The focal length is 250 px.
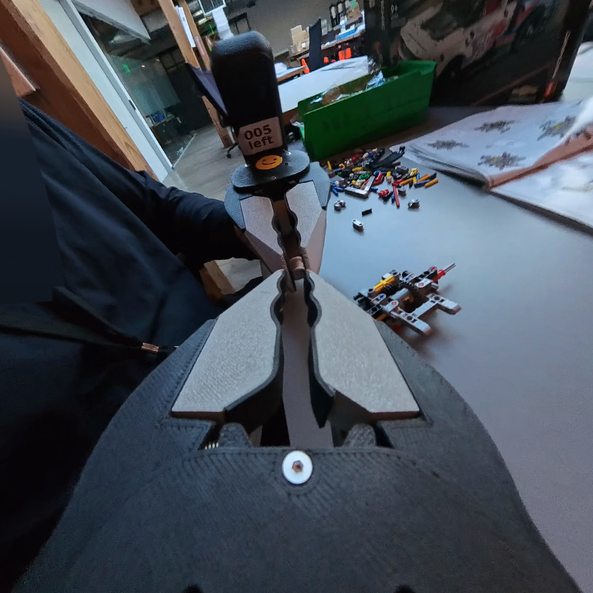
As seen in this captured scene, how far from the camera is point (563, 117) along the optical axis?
0.352m

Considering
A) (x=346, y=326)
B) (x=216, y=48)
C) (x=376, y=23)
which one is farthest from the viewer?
(x=376, y=23)

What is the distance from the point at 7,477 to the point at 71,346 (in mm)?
89

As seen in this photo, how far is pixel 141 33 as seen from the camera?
481.7 cm

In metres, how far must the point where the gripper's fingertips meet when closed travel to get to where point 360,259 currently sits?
0.188

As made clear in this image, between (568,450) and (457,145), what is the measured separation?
0.477 metres

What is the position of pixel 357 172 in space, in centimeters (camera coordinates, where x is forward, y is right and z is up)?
(48.8, 11.9, 24.4)

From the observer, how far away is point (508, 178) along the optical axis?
1.082 feet

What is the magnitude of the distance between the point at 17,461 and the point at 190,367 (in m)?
0.196

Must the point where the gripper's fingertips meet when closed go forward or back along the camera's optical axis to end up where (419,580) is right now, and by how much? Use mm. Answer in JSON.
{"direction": "back", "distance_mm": 115}

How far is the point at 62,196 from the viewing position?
257 mm

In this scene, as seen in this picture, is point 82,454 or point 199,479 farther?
point 82,454

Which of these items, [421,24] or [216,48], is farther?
[421,24]

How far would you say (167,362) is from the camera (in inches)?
3.06

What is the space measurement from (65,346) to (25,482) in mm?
93

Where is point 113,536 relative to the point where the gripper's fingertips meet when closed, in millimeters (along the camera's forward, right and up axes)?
(-112, -30, -54)

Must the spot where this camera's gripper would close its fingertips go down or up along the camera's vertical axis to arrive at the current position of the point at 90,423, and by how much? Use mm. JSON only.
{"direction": "down", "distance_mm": 119}

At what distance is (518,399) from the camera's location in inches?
6.72

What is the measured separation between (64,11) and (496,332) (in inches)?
235.93

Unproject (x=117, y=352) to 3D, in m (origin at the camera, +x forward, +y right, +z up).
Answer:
(0.234, -0.169, -0.053)

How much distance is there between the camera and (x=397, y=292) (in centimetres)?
23.4

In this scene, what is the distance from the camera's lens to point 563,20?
39.0cm

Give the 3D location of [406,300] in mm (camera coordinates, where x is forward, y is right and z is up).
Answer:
(233, 103, -4)

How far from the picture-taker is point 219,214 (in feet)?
1.213

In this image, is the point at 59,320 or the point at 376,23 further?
the point at 376,23

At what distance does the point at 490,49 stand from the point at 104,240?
751 mm

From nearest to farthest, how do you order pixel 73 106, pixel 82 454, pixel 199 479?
pixel 199 479 < pixel 82 454 < pixel 73 106
